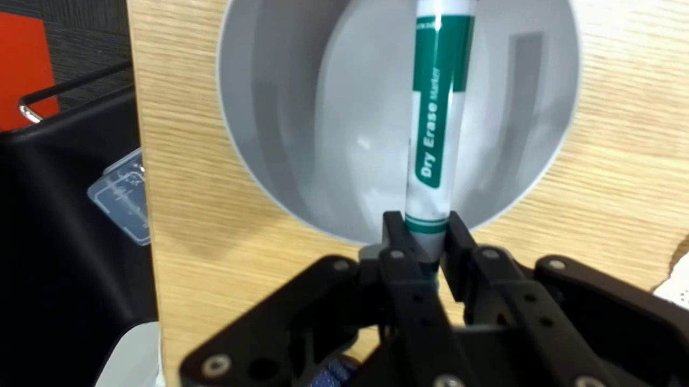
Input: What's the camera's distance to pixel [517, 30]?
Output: Roughly 0.204 m
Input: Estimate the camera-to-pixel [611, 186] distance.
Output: Roughly 0.264 m
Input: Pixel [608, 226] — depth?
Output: Roughly 0.277 m
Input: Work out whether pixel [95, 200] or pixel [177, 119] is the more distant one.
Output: Pixel [95, 200]
